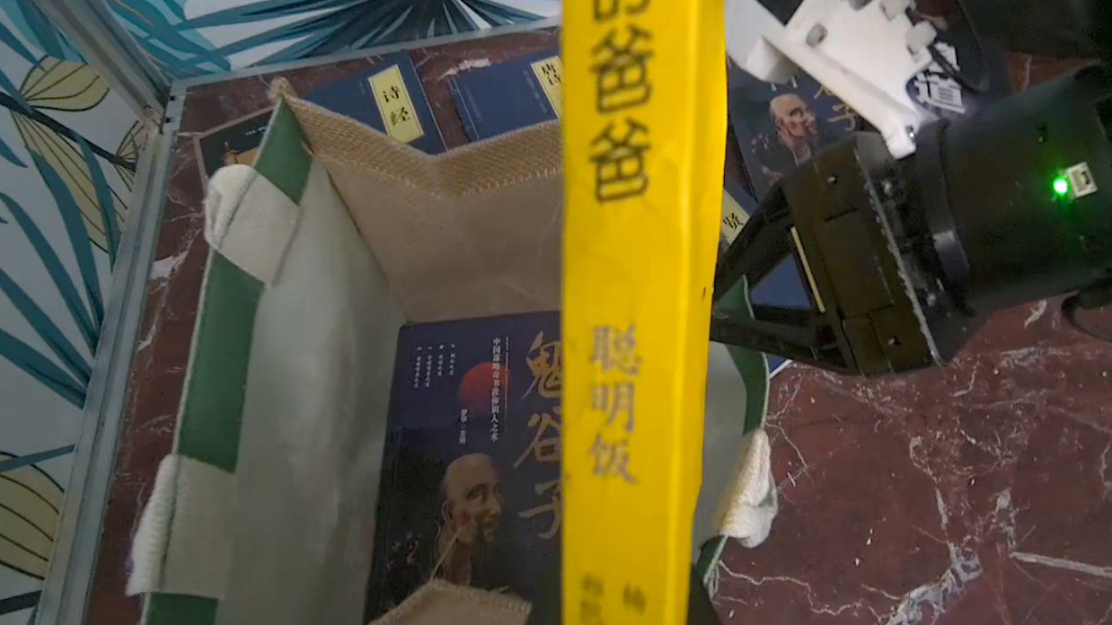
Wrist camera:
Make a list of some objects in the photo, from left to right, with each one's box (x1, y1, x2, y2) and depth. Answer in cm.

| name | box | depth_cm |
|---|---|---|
| dark blue book | [197, 107, 273, 181] | 56.0 |
| dark blue book | [304, 53, 446, 154] | 56.8 |
| dark blue book | [366, 312, 562, 620] | 38.5 |
| dark blue book | [449, 54, 561, 142] | 59.6 |

